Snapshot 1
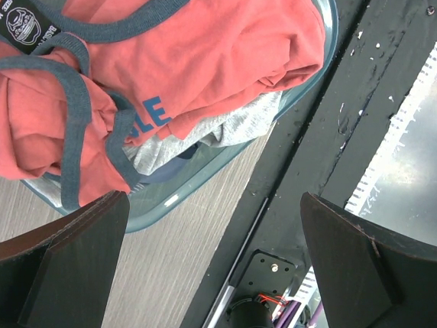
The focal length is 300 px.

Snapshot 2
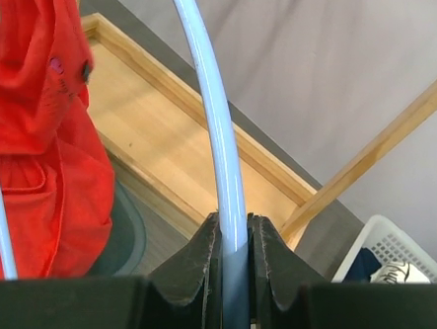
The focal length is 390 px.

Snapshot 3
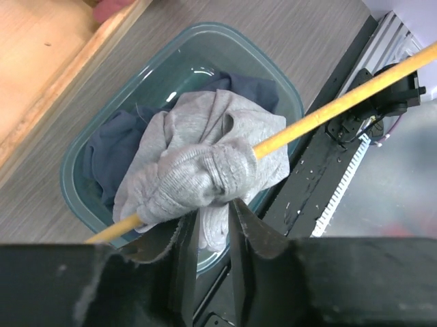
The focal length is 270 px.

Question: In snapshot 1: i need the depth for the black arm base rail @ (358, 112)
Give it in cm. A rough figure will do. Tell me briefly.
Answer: Depth: 40 cm.

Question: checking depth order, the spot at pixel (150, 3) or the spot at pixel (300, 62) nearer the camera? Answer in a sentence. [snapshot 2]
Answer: The spot at pixel (300, 62) is closer to the camera.

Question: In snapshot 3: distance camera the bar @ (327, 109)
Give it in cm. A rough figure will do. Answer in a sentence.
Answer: I'd say 17 cm.

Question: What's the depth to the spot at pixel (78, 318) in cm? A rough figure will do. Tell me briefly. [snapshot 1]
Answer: Approximately 10 cm.

